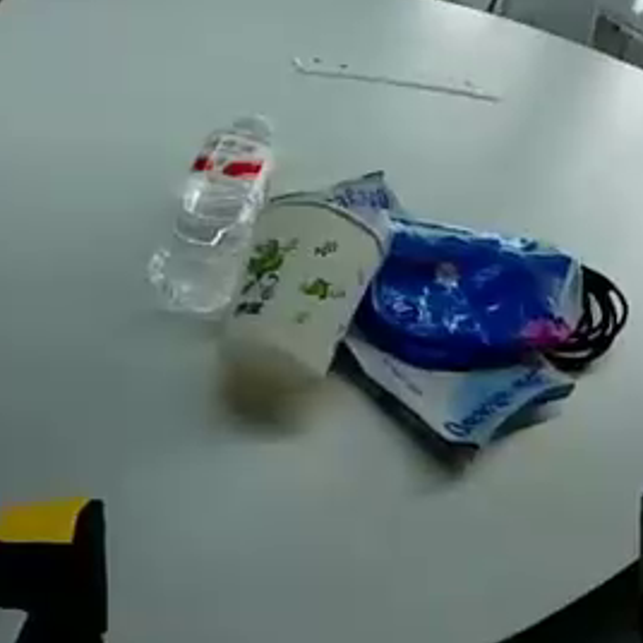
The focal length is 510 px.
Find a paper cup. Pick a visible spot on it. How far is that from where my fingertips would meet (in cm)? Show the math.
Where the fingertips would meet: at (362, 474), depth ≈ 12.4 cm
Paper cup: at (317, 255), depth ≈ 24.0 cm
Forward = object depth − fingertip depth = 24.0 − 12.4 = 11.6 cm
Right of the fingertips ≈ -2.3 cm
Down from the fingertips ≈ -6.2 cm
Total distance = √(forward² + right² + down²) = √(11.6² + (-2.3)² + (-6.2)²) = 13.4 cm
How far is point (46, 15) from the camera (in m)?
0.534
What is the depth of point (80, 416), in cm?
21.2
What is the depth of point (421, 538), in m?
0.222
